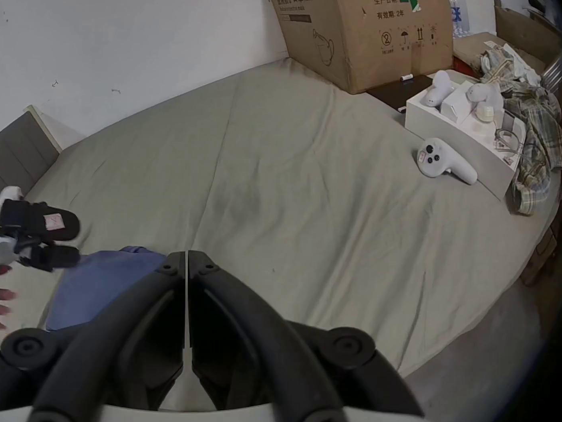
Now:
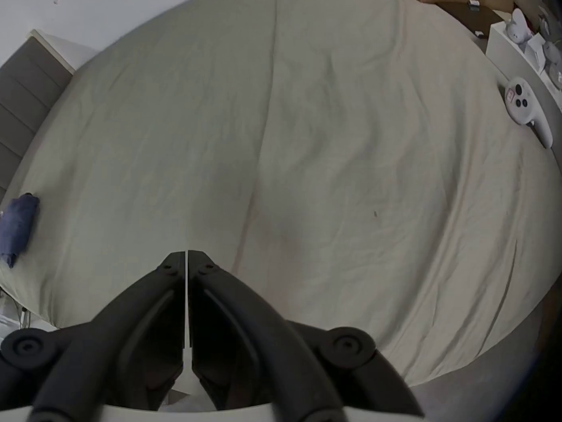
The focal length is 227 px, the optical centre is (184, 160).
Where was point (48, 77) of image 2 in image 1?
[38, 152]
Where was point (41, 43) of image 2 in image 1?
[35, 119]
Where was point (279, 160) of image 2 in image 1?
[208, 238]
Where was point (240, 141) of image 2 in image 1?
[184, 225]
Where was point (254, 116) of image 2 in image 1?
[196, 207]
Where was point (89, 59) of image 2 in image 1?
[76, 142]
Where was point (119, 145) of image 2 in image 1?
[96, 223]
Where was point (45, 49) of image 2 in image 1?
[38, 126]
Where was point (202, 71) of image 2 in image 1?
[165, 169]
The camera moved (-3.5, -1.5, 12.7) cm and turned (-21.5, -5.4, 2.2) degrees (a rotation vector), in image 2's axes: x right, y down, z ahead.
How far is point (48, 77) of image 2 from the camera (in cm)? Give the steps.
Same point in image 1: (38, 152)
Lens distortion: too large to triangulate
Estimated depth ≈ 104.9 cm
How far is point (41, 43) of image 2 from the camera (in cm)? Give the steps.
Same point in image 1: (35, 119)
Lens distortion: too large to triangulate
Estimated depth ≈ 102.6 cm
